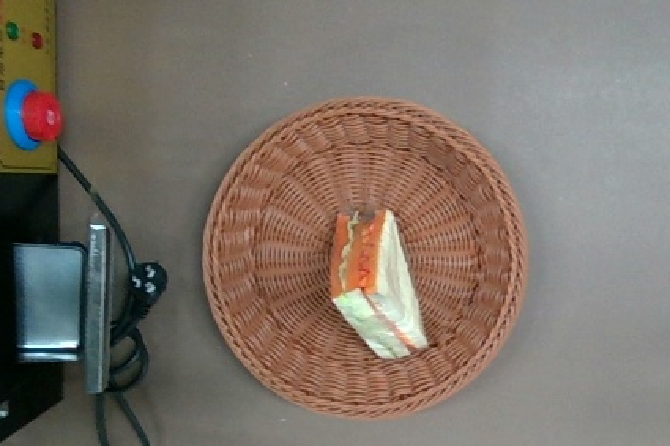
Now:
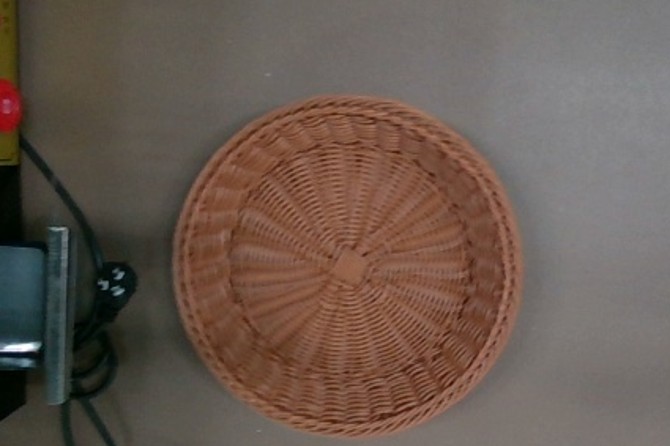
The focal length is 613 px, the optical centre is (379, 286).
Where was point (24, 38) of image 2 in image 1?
[61, 58]
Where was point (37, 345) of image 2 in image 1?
[75, 340]
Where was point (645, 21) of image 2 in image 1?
[629, 22]
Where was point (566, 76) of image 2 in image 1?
[559, 75]
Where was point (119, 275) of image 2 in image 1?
[150, 273]
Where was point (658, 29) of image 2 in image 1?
[641, 29]
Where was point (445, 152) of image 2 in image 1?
[452, 145]
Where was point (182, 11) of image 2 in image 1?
[205, 29]
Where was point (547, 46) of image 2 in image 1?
[541, 48]
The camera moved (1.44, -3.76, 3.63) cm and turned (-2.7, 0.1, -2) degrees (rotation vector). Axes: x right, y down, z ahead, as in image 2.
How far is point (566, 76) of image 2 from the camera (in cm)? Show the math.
Match in image 1: (559, 75)
Lens distortion: small
Without the rotation = (559, 75) rotated by (2.7, -0.1, 2) degrees = (569, 49)
Parallax in y = 49 - 76 = -27 px
Pixels from centre = 49 - 286 = -237 px
Depth = (focal length * move down - pixels from centre * move ahead) / parallax = (613 * (-3.76) - (-237) * 3.63) / (-27) = (-2304.88 - (-860.31)) / (-27) = -1444.57 / (-27) = 53.5 cm
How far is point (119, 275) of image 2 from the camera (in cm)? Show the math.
Match in image 1: (150, 273)
Lens distortion: small
Without the rotation = (150, 273) rotated by (2.7, -0.1, 2) degrees = (149, 236)
Parallax in y = 236 - 275 = -39 px
Pixels from centre = 236 - 286 = -50 px
Depth = (focal length * move down - pixels from centre * move ahead) / parallax = (613 * (-3.76) - (-50) * 3.63) / (-39) = (-2304.88 - (-181.5)) / (-39) = -2123.38 / (-39) = 54.4 cm
